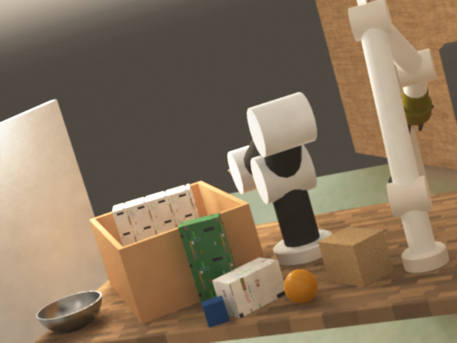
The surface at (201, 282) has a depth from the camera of 2.10 metres.
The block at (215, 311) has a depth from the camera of 1.97 metres.
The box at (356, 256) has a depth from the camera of 1.93 metres.
